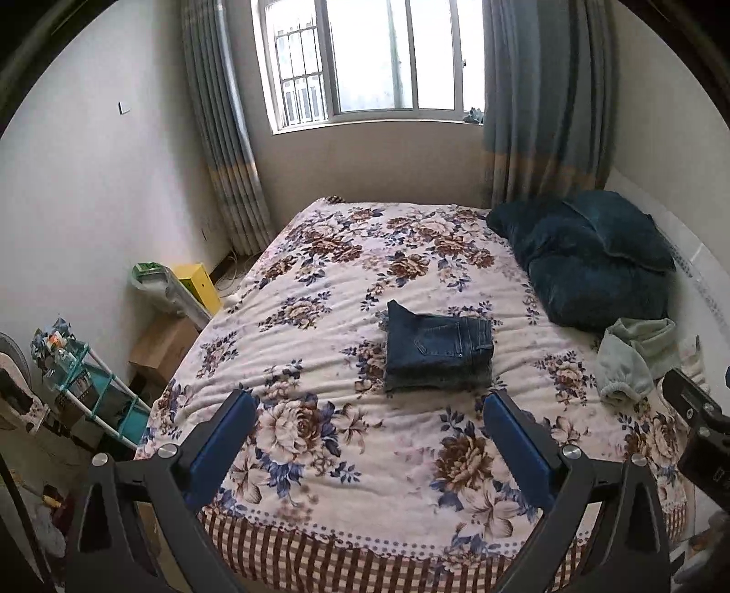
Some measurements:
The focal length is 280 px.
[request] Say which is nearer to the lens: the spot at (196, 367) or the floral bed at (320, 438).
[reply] I'd say the floral bed at (320, 438).
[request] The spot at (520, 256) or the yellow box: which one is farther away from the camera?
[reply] The yellow box is deeper.
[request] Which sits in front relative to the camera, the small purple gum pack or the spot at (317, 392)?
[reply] I can't tell, because I don't see any small purple gum pack.
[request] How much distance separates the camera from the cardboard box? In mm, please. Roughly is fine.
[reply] It's about 1098mm away.
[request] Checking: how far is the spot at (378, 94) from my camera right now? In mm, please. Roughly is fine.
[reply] Roughly 1247mm.
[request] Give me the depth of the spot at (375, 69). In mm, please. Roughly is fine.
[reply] Roughly 1138mm from the viewpoint.
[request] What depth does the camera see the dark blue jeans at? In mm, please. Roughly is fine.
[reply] About 594mm.
